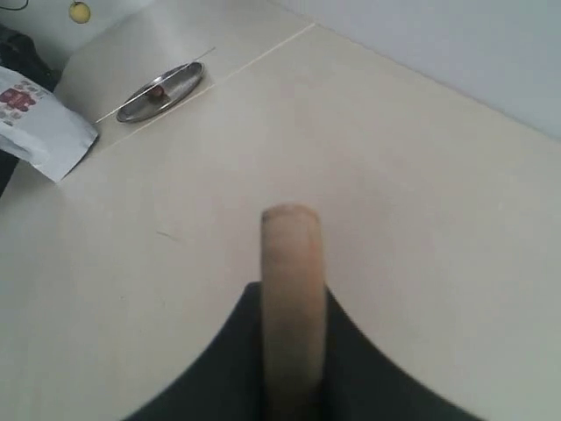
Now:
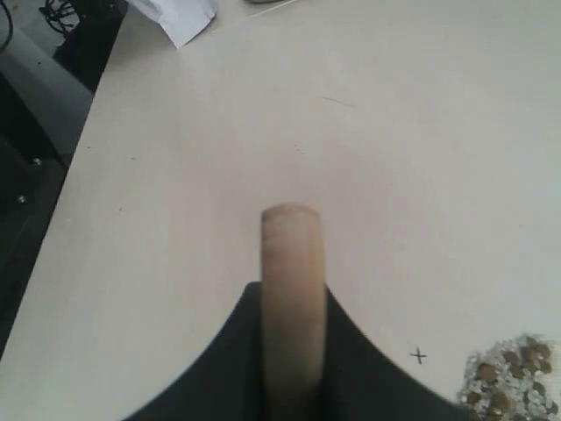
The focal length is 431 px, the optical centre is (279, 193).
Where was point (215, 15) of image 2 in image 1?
[95, 140]
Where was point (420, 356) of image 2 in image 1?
out of view
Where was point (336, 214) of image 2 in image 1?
[134, 385]
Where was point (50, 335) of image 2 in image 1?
out of view
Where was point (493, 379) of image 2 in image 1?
out of view
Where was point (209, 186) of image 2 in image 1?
[37, 358]
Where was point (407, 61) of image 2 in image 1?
[236, 180]
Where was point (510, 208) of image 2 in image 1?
hidden
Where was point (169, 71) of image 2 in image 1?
[43, 211]
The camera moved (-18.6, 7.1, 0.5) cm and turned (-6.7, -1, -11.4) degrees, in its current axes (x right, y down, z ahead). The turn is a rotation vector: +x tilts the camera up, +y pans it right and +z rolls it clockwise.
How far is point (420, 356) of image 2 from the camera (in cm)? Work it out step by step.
Same point in image 1: out of view, so can't triangulate
Estimated depth ≈ 26.4 cm
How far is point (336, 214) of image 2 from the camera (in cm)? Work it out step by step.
Same point in image 1: (134, 385)
Lens distortion: small
With the camera's turn undone = (134, 385) rotated by (6.7, 1, 11.4) degrees = (119, 297)
Parallax in x = 119 - 336 = -217 px
Pixels from centre = 119 - 279 = -160 px
Depth = (focal length · move right - pixels from centre · move ahead) / parallax = (431 · (-18.6) - (-160) · 0.5) / (-217) = (-8016.6 - (-80)) / (-217) = -7936.6 / (-217) = 36.6 cm
